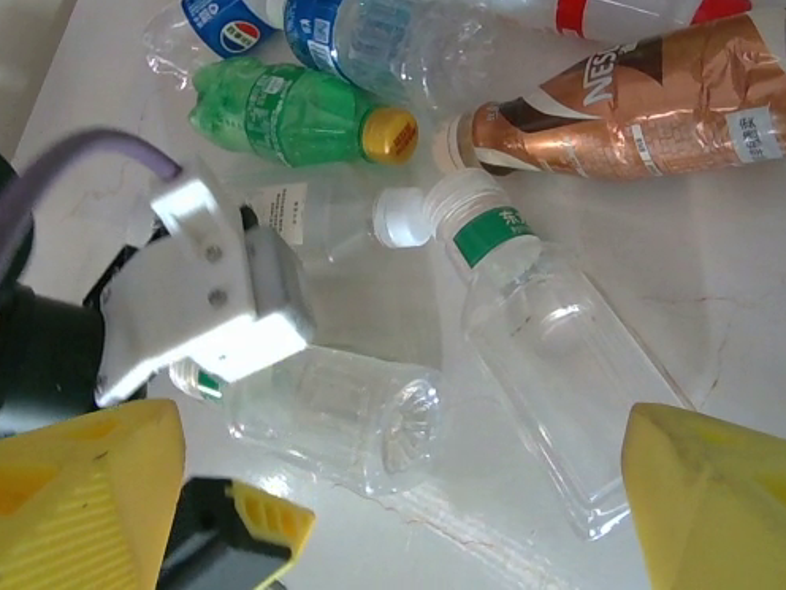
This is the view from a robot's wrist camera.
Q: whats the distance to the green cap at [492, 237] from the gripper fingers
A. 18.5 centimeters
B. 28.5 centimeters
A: A
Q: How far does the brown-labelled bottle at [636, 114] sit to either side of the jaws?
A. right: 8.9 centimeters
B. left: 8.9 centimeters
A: A
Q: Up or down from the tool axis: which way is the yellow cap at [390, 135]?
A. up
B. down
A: B
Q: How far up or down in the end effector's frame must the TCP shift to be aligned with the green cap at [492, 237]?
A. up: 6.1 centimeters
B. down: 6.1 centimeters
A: B
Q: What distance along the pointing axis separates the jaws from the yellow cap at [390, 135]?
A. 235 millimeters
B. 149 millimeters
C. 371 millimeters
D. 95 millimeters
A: A
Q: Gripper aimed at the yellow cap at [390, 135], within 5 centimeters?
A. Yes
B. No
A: A
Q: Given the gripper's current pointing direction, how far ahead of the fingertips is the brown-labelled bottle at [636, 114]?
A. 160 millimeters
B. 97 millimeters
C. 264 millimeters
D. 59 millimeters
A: A
